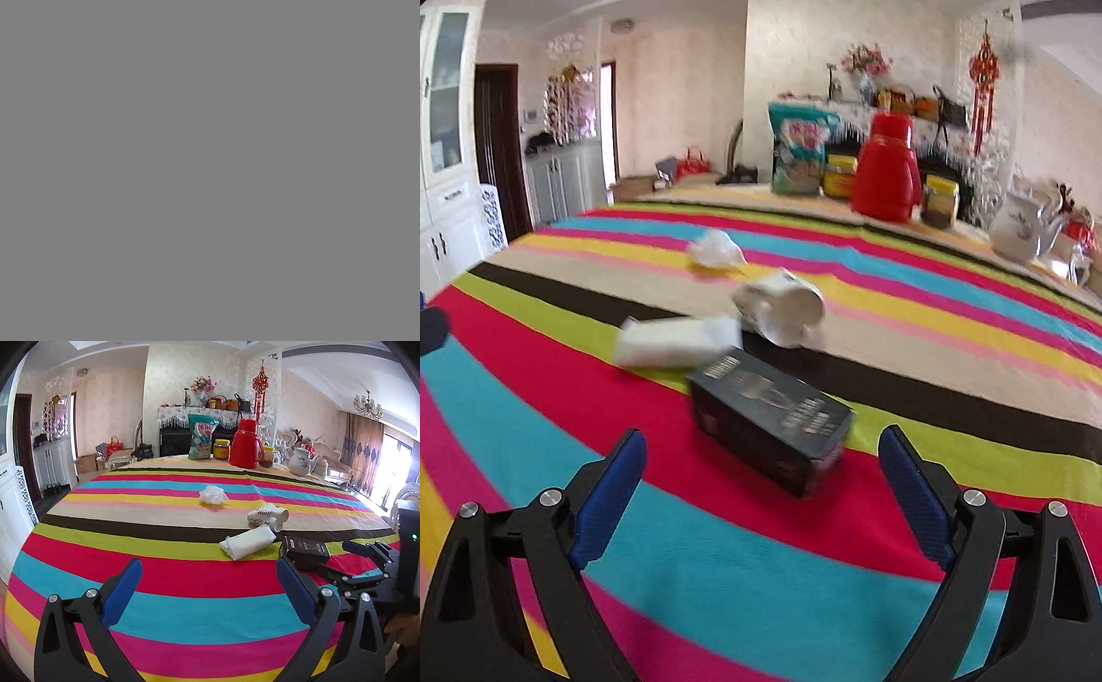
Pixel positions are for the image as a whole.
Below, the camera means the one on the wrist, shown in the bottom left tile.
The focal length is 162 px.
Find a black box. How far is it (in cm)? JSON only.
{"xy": [306, 550], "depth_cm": 21.5}
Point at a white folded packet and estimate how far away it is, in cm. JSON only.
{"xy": [248, 542], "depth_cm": 25.3}
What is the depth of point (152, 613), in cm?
15.7
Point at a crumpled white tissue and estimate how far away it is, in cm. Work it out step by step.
Pixel: (213, 494)
Edges: (199, 493), (226, 495)
Size in pixels = √((226 − 199)² + (495 − 493)²) = 27 px
True size ≈ 6.8 cm
Distance from the camera = focal length × true size ÷ size in pixels = 162 × 6.8 ÷ 27 = 40.8 cm
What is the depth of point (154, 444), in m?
2.303
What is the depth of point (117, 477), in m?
0.526
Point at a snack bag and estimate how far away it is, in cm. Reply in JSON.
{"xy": [201, 437], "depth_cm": 71.0}
